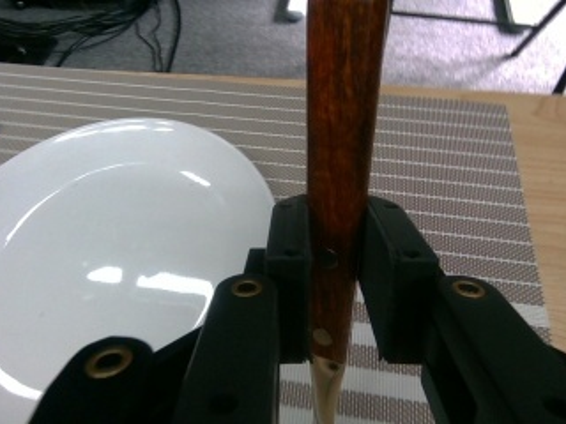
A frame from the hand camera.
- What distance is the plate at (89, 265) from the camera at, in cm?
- 22.6 centimetres
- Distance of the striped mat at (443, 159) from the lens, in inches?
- 9.9 inches
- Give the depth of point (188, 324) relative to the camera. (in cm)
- 20.5 centimetres
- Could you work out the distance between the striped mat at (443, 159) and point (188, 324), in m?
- 0.189 metres
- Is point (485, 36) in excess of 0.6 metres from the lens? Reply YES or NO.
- YES
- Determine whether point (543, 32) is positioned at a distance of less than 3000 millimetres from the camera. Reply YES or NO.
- YES
